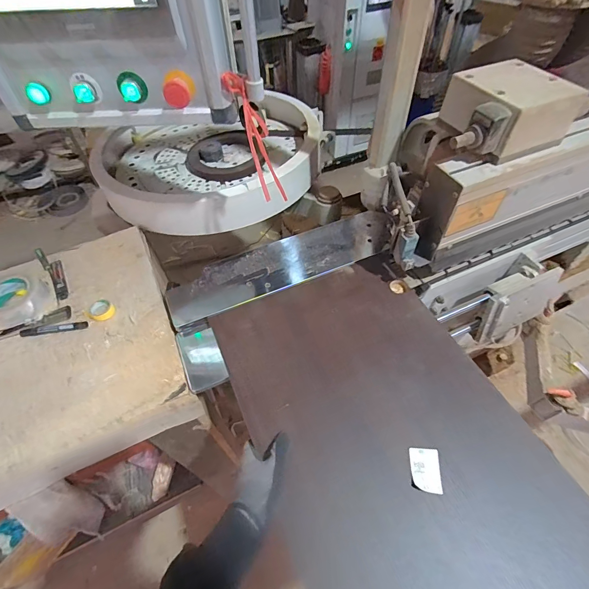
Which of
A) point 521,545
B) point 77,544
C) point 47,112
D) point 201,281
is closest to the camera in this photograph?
point 521,545

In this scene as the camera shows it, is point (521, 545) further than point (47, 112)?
No

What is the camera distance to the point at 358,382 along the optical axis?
588 millimetres

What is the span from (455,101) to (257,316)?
529mm

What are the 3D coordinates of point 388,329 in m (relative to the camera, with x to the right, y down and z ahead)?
(0.178, 0.067, 0.647)

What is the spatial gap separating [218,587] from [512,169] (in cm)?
74.3

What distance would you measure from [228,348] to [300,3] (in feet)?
7.840

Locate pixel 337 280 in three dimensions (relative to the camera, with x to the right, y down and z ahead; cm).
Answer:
(9.1, -3.0, 72.6)

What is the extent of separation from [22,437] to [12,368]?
144 mm

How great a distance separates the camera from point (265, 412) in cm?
56.3

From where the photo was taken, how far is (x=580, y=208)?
0.854 metres

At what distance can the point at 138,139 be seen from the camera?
115.2cm

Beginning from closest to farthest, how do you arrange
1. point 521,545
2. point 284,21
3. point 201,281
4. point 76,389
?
point 521,545, point 76,389, point 201,281, point 284,21

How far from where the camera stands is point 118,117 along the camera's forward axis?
560 mm

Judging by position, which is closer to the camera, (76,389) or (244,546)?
(244,546)

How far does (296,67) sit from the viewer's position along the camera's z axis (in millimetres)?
2021

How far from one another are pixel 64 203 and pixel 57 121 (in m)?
2.134

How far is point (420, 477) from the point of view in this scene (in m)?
0.501

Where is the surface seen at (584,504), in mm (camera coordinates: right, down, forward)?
(409, 296, 482)

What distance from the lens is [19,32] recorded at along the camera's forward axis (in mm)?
462

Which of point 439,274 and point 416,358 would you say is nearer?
point 416,358

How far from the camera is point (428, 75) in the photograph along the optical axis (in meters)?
2.244

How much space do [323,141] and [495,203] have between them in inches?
22.64
